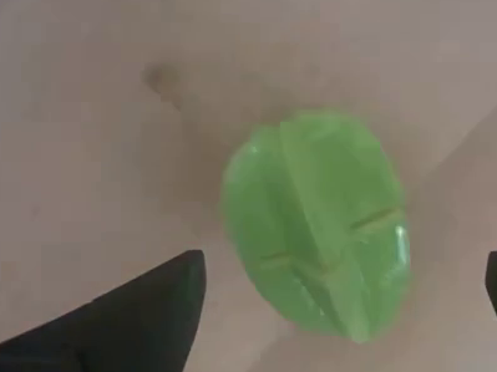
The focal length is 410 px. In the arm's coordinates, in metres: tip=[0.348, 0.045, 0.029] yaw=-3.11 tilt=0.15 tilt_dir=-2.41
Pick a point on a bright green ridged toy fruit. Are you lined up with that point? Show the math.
Bright green ridged toy fruit: pixel (313, 189)
Where the gripper would land: (339, 274)
Error right in the image ≈ -0.006 m
Error up in the image ≈ 0.023 m
Image right, in the arm's axes = (cos(yaw), sin(yaw)) = (cos(-3.11), sin(-3.11)) = (-1.000, -0.032)
Image up, in the arm's axes = (-sin(yaw), cos(yaw)) = (0.032, -1.000)
Move = error right × image right + error up × image up = -0.006 × (-1.000, -0.032) + 0.023 × (0.032, -1.000) = (0.007, -0.023) m
Goal = tip + move = (0.348, 0.045) + (0.007, -0.023) = (0.355, 0.022) m
Distance to move = √(0.007² + (-0.023)²) = 0.024 m
Lined up (within 0.02 m)? 0.024 ≥ 0.02, so no
